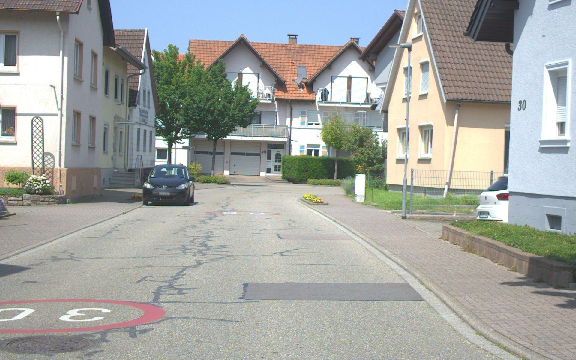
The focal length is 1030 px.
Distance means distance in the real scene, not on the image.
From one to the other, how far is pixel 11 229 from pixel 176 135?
151ft

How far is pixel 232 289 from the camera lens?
41.2 feet

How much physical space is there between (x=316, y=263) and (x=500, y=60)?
29.2 metres

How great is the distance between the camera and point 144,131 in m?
56.4

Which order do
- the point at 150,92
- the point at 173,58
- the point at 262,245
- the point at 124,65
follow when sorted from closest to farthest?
the point at 262,245
the point at 124,65
the point at 150,92
the point at 173,58

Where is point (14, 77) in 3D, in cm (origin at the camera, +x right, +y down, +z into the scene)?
(-899, -325, 3406)

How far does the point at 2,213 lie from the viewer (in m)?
24.3

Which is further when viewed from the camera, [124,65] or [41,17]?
[124,65]

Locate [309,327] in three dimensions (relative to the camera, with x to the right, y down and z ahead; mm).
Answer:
(225, 1423, 9764)

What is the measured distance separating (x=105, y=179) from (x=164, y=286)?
2826 centimetres

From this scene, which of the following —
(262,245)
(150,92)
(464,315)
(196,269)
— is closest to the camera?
(464,315)

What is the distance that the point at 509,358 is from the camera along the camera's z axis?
8.26 m

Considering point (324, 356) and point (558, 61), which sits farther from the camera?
point (558, 61)

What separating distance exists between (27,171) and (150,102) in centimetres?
2594

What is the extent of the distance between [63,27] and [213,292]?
23.6 m

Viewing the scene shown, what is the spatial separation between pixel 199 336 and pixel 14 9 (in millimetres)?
26219

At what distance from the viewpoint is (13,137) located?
34188mm

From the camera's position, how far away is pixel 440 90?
43.3 m

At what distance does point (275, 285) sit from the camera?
12989 millimetres

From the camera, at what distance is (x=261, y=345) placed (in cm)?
879

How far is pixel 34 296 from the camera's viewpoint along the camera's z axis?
11849mm

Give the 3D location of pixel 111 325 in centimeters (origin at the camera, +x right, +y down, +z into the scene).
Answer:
(-168, 142, 991)

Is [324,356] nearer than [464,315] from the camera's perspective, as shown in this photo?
Yes
